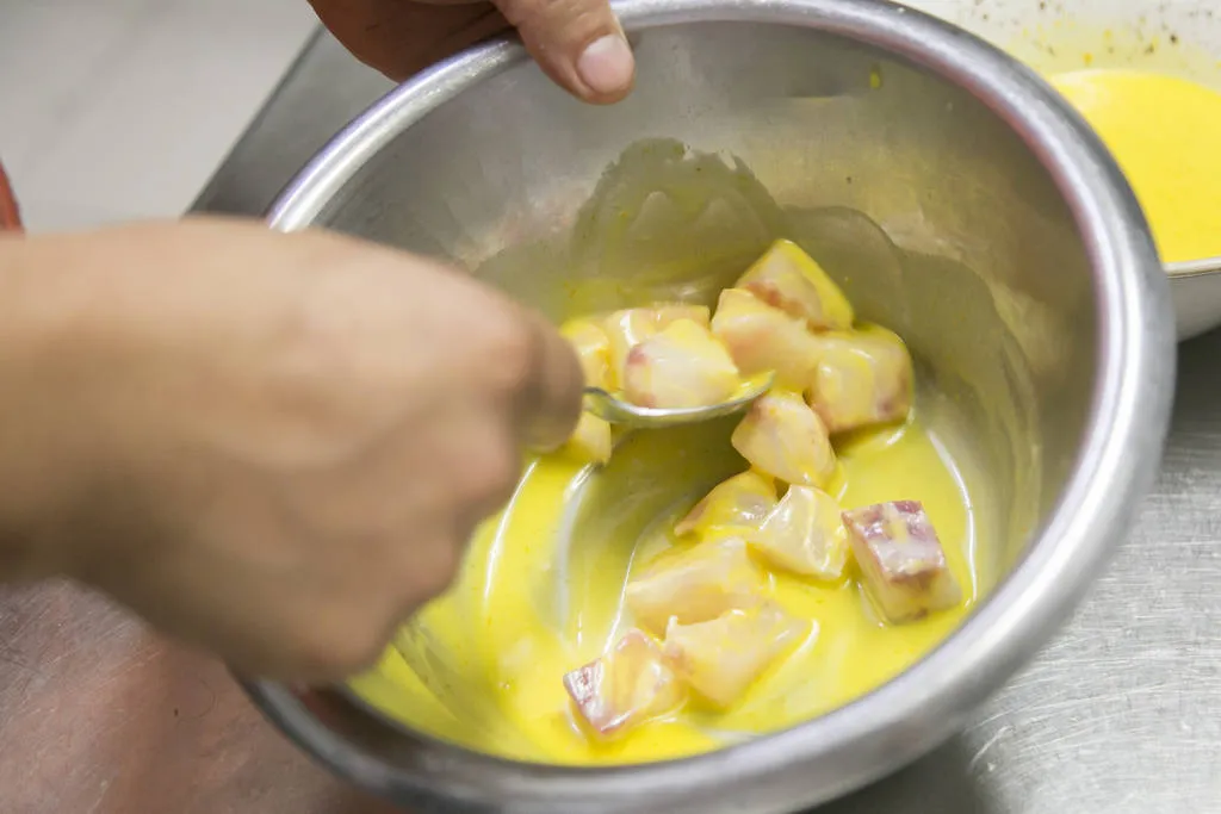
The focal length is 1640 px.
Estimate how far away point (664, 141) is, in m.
0.497
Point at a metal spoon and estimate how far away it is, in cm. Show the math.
Location: (670, 415)
Edges: (588, 410), (770, 389)
Size in pixels = sqrt((770 - 588)**2 + (410 - 389)**2) = 183 px
Real size ~ 5.5 cm
Distance = focal length * real size / size in pixels = 1640 * 5.5 / 183 = 49.3 cm
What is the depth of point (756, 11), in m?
0.457
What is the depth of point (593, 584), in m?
0.489
